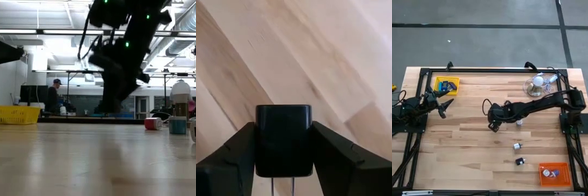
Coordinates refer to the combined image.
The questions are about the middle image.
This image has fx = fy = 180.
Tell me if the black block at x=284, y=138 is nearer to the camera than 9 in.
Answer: yes
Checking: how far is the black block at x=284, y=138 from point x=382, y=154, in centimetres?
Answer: My estimate is 12.5 cm.
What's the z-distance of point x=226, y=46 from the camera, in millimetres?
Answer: Close to 170 mm.
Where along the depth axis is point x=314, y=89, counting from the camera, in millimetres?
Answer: It's about 178 mm away.
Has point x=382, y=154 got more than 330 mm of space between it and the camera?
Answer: no
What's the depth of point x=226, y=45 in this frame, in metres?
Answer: About 0.170 m from the camera.
